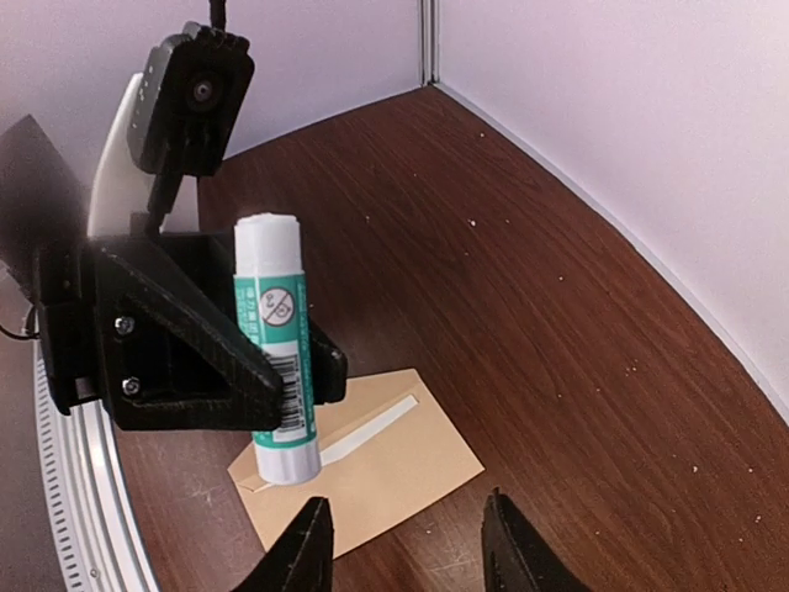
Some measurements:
> If the picture loses rows of pixels from its top, does the envelope outlast the white cap located at x=266, y=237? Return JSON.
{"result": "yes"}
> Numbering them 1 and 2 from the right in this photo, which gets number 1, the white cap located at x=266, y=237 or the envelope? Return JSON.
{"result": "the envelope"}
> Which way would a fan aimed from the envelope at the white cap located at x=266, y=237 push the air, right or left as seen by the camera? Return JSON.
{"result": "left"}
> If the camera's view of one object were obstructed by the other after lining them up, which would be getting obstructed, the white cap located at x=266, y=237 or the envelope? Return JSON.
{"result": "the envelope"}
> Would the camera flash's light be weaker by the time it reached the envelope than at the white cap located at x=266, y=237? Return JSON.
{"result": "yes"}
